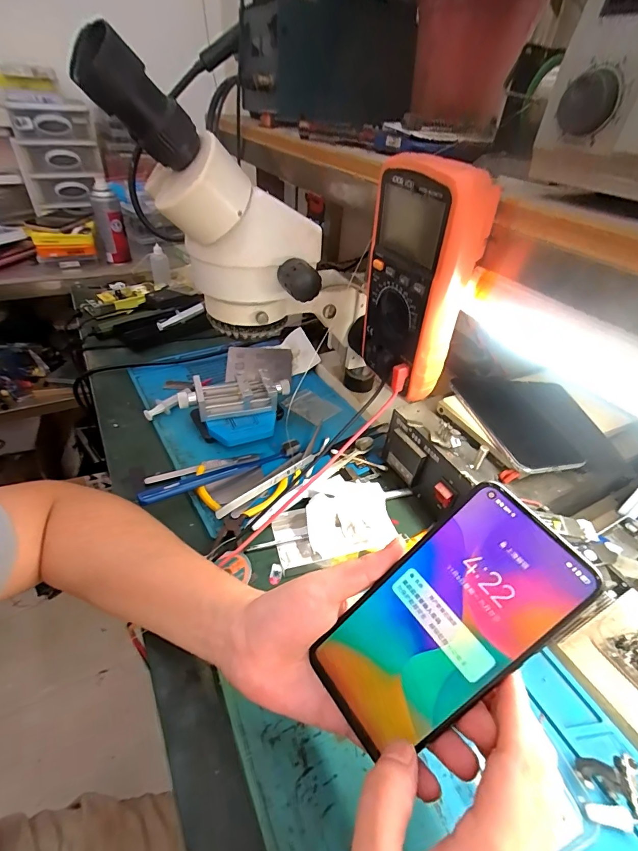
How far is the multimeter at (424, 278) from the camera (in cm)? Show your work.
Opposite edges: (468, 164), (405, 399)
Real size across the view ≈ 20.2 cm
Apparent size = √((468 - 405)² + (399 - 164)²) = 243 px
Focal length ≈ 390 px
Depth = focal length × real size / apparent size = 390 × 20.2 / 243 = 32.4 cm
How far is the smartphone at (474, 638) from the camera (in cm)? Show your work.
Opposite edges: (347, 723), (550, 528)
Real size across the view ≈ 15.5 cm
Apparent size = √((550 - 347)² + (723 - 528)²) = 281 px
Depth = focal length × real size / apparent size = 390 × 15.5 / 281 = 21.5 cm
